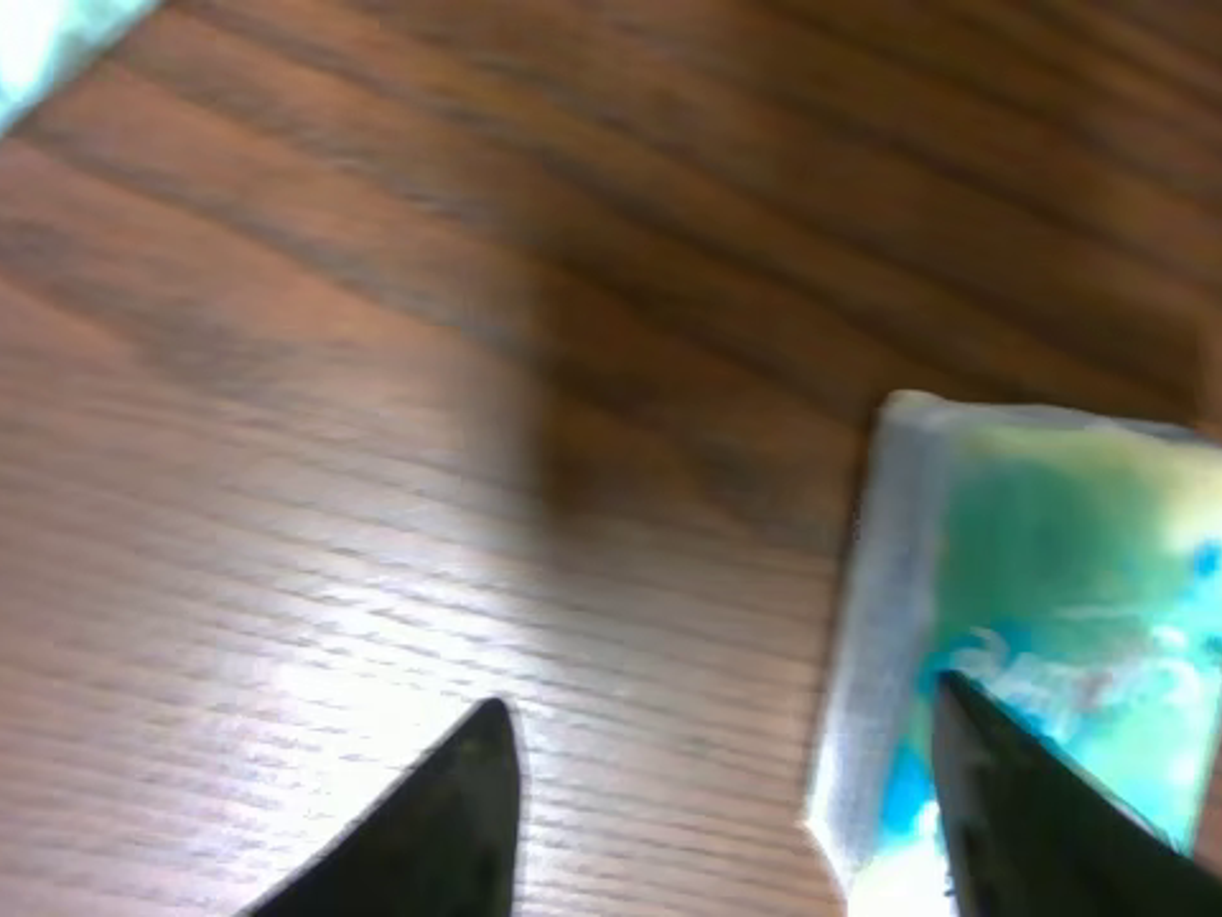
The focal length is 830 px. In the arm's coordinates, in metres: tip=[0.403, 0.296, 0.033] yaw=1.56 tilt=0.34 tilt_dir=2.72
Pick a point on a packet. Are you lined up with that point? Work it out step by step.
Packet: at (1070, 531)
Where the gripper would land: (665, 646)
Error right in the image ≈ 0.048 m
Error up in the image ≈ 0.025 m
Image right, in the arm's axes = (cos(yaw), sin(yaw)) = (cos(1.56), sin(1.56)) = (0.011, 1.000)
Image up, in the arm's axes = (-sin(yaw), cos(yaw)) = (-1.000, 0.011)
Move = error right · image right + error up · image up = 0.048 · (0.011, 1.000) + 0.025 · (-1.000, 0.011) = (-0.024, 0.048) m
Goal = tip + move = (0.403, 0.296) + (-0.024, 0.048) = (0.379, 0.344) m
Length of the move = √((-0.024)² + 0.048²) = 0.054 m
Lined up (within 0.02 m)? 0.054 ≥ 0.02, so no
